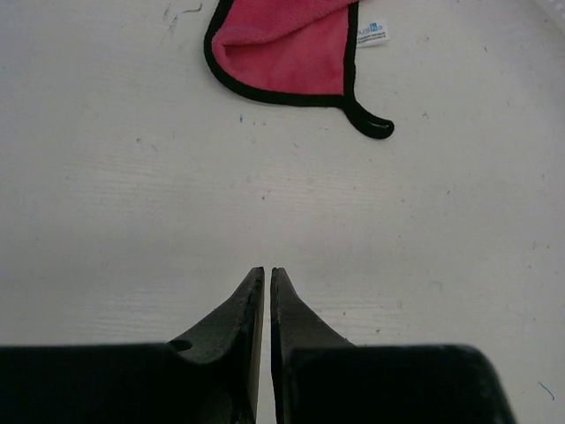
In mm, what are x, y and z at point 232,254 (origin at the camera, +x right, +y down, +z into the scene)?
(-43, 31, 264)

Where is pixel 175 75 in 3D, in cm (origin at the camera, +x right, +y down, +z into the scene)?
(-8.6, -10.6, 25.9)

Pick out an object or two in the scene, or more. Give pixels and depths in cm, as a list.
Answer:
- pink towel (282, 49): 26.8 cm
- white label (372, 33): 28.6 cm

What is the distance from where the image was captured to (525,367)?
1.019 feet

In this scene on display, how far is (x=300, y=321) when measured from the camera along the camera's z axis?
0.09m

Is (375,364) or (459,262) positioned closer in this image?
(375,364)

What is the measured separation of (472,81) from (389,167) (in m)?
0.12

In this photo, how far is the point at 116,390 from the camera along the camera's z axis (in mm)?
31

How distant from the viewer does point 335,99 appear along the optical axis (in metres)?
0.28

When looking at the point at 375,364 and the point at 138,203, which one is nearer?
the point at 375,364

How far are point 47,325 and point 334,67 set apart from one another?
288 millimetres

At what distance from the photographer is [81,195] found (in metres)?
0.24

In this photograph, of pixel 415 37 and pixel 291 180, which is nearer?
pixel 291 180

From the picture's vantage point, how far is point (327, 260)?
278 mm

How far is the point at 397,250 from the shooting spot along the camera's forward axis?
0.950 feet

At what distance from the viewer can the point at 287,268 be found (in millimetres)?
272

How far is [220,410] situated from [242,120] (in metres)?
0.24

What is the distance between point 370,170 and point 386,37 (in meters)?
0.11
